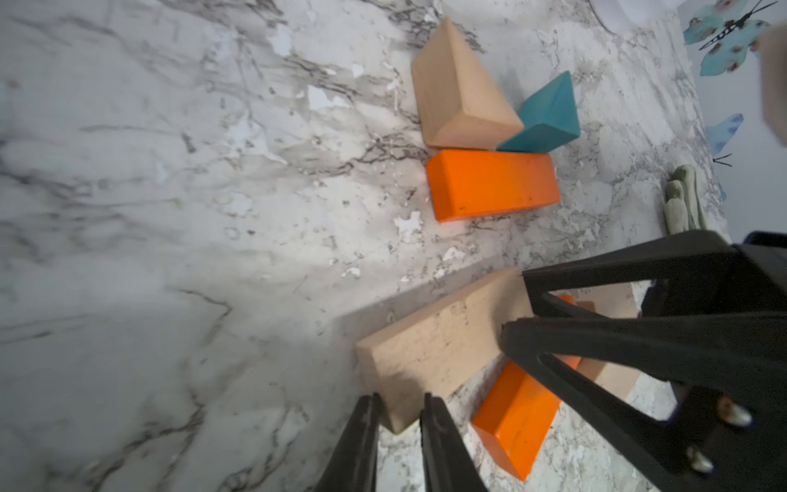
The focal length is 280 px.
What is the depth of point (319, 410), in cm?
9.5
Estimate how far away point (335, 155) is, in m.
0.11
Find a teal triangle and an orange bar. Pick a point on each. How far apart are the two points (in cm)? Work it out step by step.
Teal triangle: at (547, 111), depth ≈ 14.5 cm
Orange bar: at (482, 183), depth ≈ 13.2 cm
Difference across the image ≈ 5.4 cm
Depth difference = 14.5 - 13.2 = 1.3 cm
Total distance = √(difference across the image² + depth difference²) = √(5.4² + 1.3²) = 5.6 cm
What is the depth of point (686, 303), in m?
0.10
